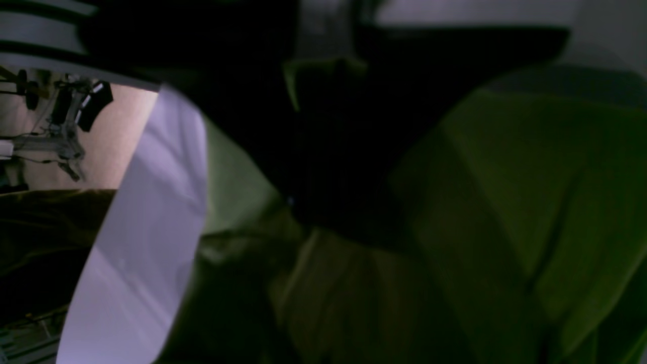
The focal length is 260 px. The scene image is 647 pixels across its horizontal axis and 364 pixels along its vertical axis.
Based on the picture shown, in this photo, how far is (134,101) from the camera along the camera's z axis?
54.90 inches

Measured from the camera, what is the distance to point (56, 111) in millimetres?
1659

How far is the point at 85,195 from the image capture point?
0.794 meters

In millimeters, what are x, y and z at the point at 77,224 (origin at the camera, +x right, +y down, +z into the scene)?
(-679, 120, 751)

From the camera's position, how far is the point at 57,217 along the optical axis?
720 millimetres

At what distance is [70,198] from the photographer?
76.0 cm

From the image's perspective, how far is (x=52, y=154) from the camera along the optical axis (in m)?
1.697

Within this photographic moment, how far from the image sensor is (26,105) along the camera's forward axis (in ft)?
7.211

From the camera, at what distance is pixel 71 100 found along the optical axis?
5.380ft

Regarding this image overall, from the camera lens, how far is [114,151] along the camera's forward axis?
149.4cm
